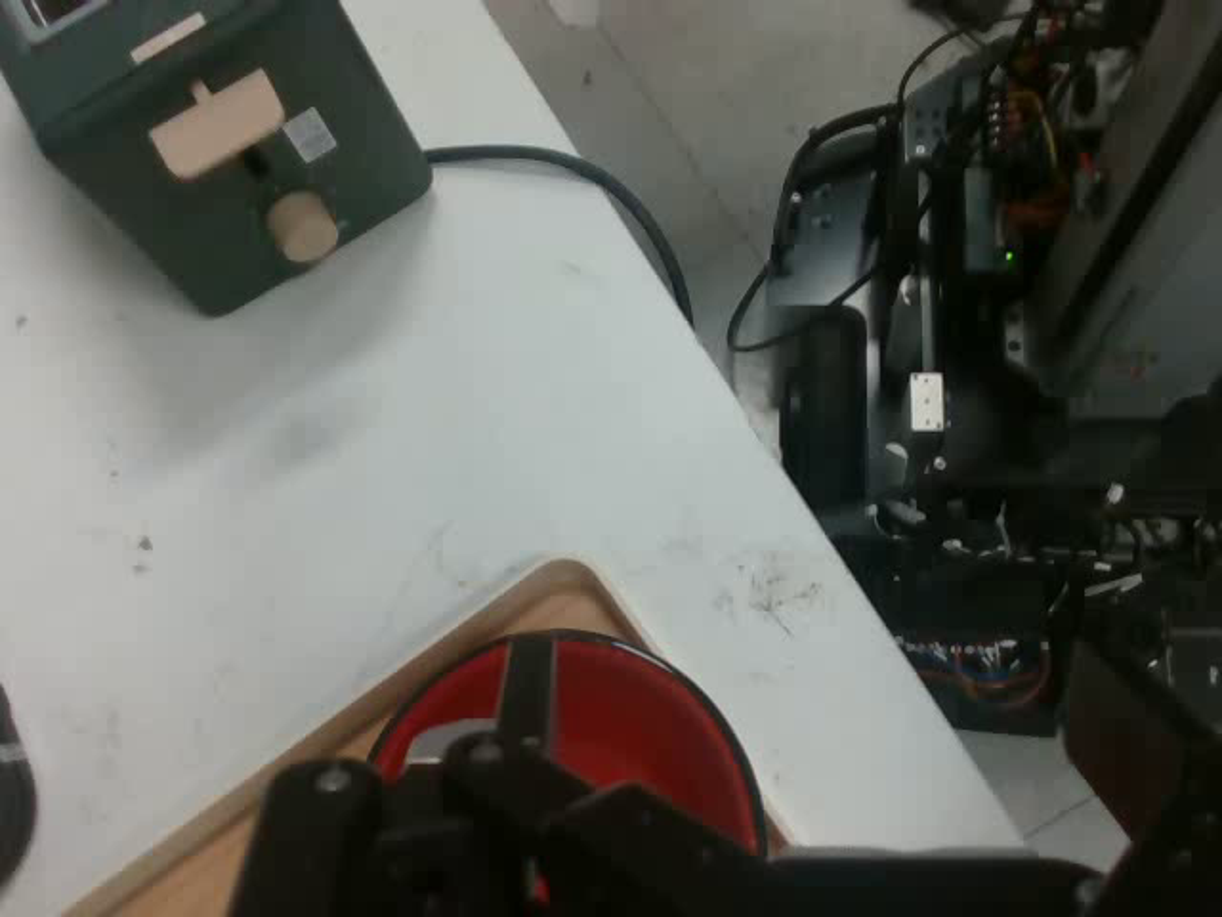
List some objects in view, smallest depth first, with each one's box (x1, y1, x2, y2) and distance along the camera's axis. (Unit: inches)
- green toaster: [0, 0, 432, 315], 17.3 in
- wooden tray: [69, 560, 651, 917], 19.6 in
- black round object: [0, 688, 36, 888], 20.0 in

